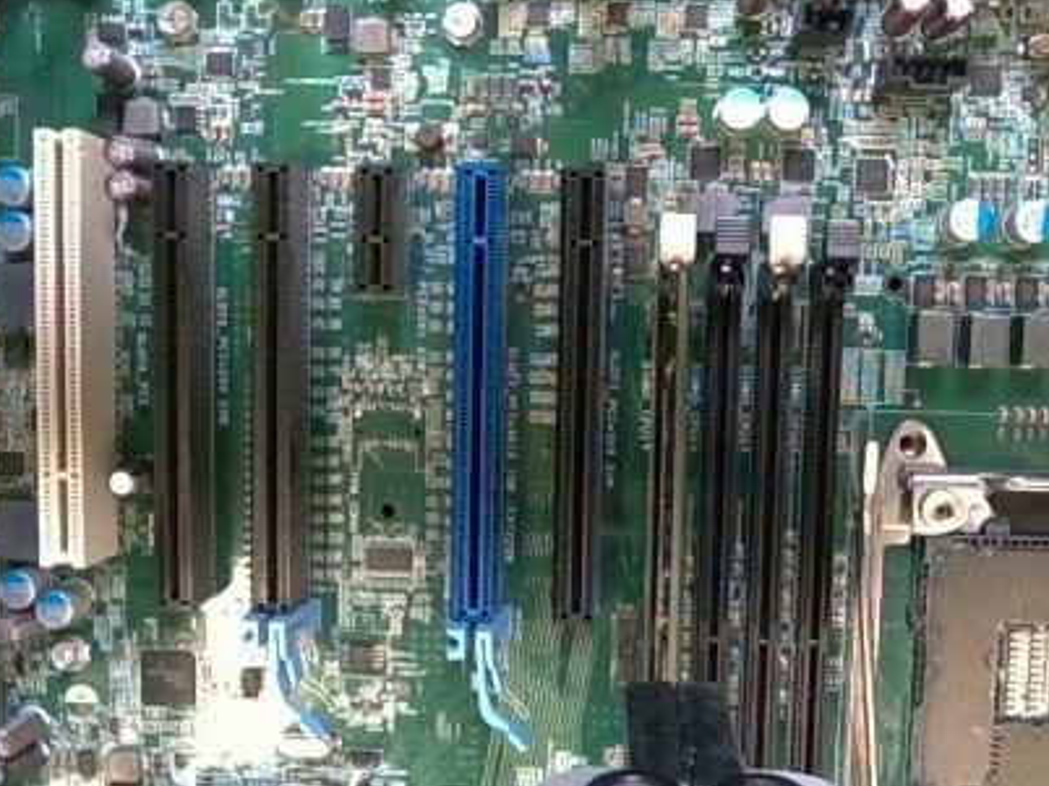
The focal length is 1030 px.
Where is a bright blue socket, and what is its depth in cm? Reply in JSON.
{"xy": [486, 411], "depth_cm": 20.5}
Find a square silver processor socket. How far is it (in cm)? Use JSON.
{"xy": [1039, 659], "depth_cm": 21.1}
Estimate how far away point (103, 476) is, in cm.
20.6
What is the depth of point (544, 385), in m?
0.210
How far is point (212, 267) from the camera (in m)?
0.209
